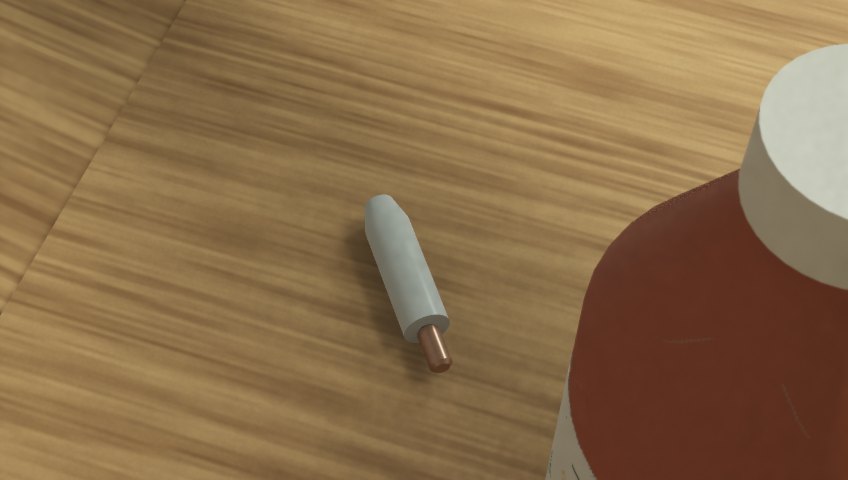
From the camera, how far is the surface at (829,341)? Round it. It's 20 centimeters away.
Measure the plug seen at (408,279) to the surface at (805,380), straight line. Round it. Estimated: 16 centimeters.
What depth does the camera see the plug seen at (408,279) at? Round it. Its depth is about 36 centimeters.
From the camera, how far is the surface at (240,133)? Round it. About 40 centimeters from the camera.
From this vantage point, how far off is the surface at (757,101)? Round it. 41 centimeters from the camera.
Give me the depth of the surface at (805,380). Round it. Roughly 20 centimeters.
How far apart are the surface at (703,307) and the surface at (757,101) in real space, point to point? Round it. Around 21 centimeters, point to point.
